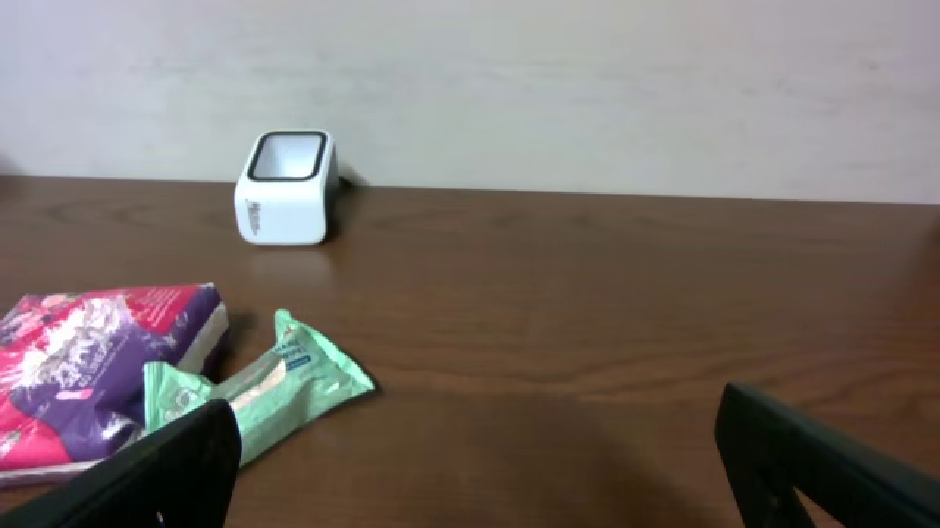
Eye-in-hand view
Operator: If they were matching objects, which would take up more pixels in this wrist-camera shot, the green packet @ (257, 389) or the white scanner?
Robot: The green packet
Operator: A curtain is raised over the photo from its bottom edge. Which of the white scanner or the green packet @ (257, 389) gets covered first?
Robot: The green packet
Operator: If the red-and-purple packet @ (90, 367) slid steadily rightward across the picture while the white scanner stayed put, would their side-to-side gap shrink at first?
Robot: Yes
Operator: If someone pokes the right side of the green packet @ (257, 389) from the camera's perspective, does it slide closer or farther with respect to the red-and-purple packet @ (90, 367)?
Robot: Closer
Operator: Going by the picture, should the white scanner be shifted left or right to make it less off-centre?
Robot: Right
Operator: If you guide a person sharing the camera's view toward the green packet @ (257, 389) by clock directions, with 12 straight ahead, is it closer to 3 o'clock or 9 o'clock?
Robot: 9 o'clock
